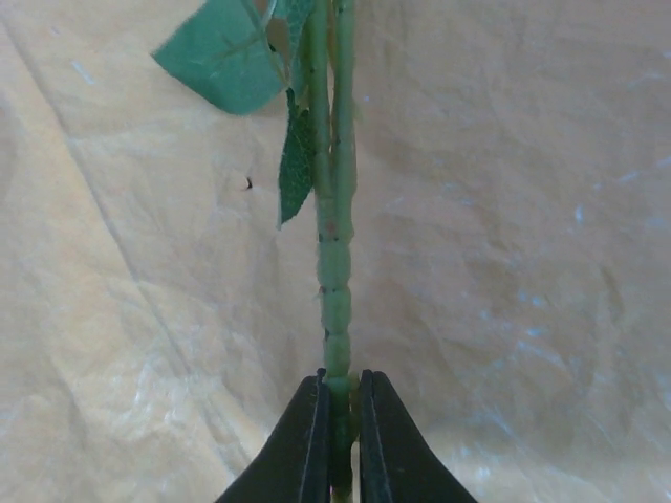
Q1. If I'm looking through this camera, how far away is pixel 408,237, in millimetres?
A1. approx. 98 millimetres

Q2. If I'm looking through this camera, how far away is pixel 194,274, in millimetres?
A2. approx. 110 millimetres

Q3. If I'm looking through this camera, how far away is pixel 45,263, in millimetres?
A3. approx. 118 millimetres

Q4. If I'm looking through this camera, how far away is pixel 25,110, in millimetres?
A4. approx. 121 millimetres

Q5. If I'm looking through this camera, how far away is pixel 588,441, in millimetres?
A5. approx. 90 millimetres

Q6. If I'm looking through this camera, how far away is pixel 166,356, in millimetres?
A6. approx. 111 millimetres

